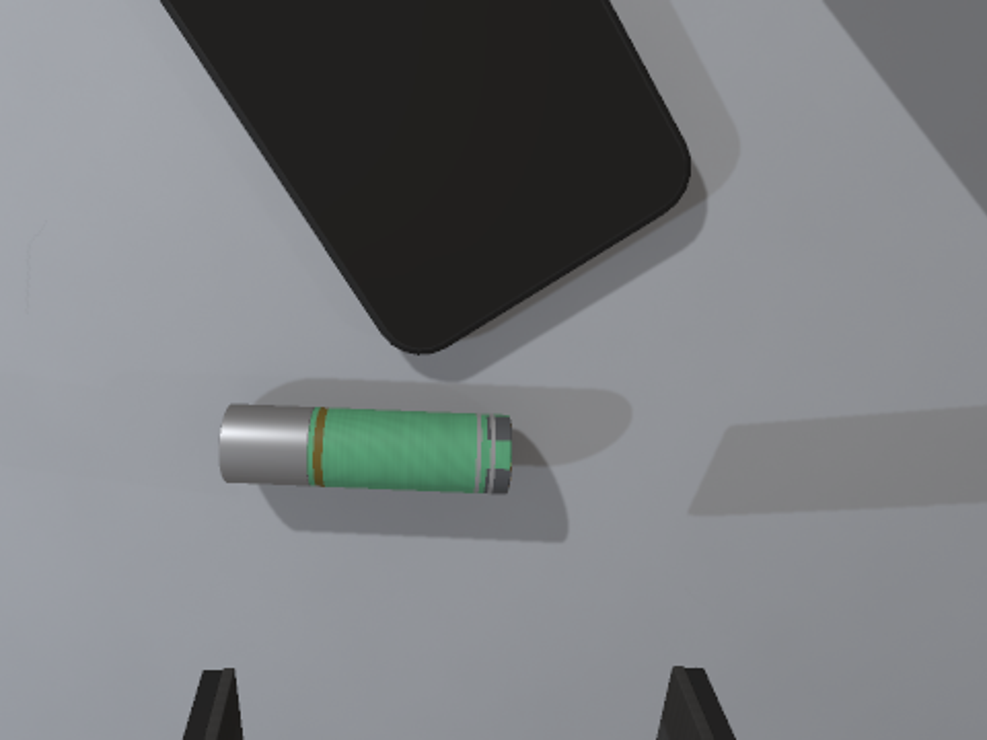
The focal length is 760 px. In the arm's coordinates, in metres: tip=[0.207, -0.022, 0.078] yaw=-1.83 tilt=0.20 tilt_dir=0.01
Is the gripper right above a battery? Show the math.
Battery: at (367, 449)
Spot straight below the gripper: (450, 547)
Error right in the picture ≈ -0.019 m
Error up in the picture ≈ 0.032 m
Picture right, in the arm's axes = (cos(yaw), sin(yaw)) = (cos(-1.83), sin(-1.83)) = (-0.256, -0.967)
Picture up, in the arm's axes = (-sin(yaw), cos(yaw)) = (0.967, -0.256)
Move = error right * picture right + error up * picture up = -0.019 * (-0.256, -0.967) + 0.032 * (0.967, -0.256) = (0.036, 0.010) m
Goal = tip + move = (0.207, -0.022) + (0.036, 0.010) = (0.243, -0.012) m
Length of the move = sqrt(0.036^2 + 0.010^2) = 0.037 m
Lined up (within 0.02 m)? 0.037 >= 0.02, so no
